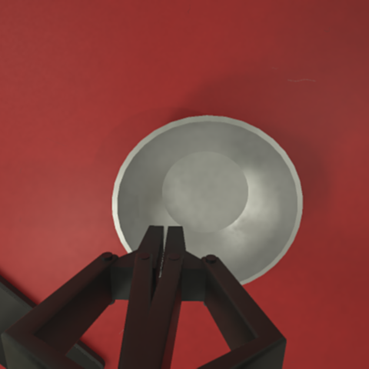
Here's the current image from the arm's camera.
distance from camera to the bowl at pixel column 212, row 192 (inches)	8
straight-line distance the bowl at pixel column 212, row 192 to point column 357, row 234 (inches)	5
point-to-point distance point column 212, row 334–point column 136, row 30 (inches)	10
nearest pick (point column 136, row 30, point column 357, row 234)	point column 136, row 30
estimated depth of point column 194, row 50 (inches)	7
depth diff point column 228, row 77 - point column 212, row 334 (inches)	-3
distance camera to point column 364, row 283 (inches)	9
